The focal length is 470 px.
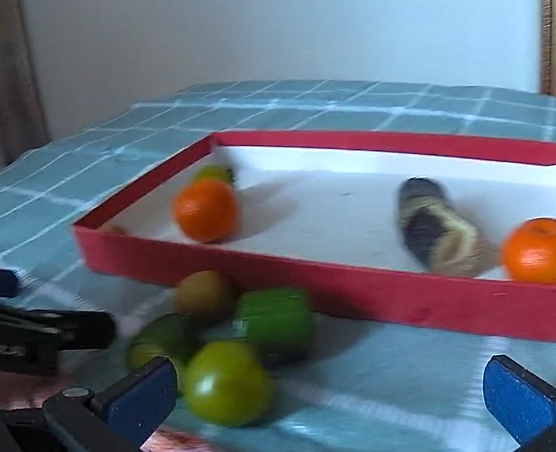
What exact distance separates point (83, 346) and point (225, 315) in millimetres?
74

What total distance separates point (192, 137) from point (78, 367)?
1.247ft

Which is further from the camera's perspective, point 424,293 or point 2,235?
point 2,235

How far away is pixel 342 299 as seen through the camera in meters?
0.223

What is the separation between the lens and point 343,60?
942 millimetres

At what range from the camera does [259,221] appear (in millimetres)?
333

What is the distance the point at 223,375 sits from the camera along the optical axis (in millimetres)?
171

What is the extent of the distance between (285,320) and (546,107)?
1.676ft

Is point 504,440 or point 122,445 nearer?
point 122,445

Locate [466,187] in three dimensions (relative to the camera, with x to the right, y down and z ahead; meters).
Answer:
(0.139, -0.030, 0.339)

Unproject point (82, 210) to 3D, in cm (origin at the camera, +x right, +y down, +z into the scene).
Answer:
(-17.6, -1.5, 41.1)

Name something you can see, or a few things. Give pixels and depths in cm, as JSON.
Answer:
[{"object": "shallow red cardboard tray", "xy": [355, 298], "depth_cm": 22.0}]

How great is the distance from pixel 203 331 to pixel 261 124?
0.377 meters

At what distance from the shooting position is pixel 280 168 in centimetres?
41.5

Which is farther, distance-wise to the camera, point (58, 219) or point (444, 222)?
point (58, 219)

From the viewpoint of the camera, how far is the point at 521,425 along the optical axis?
0.097 m

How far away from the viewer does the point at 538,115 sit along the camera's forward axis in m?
0.505

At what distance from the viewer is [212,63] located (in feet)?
3.380
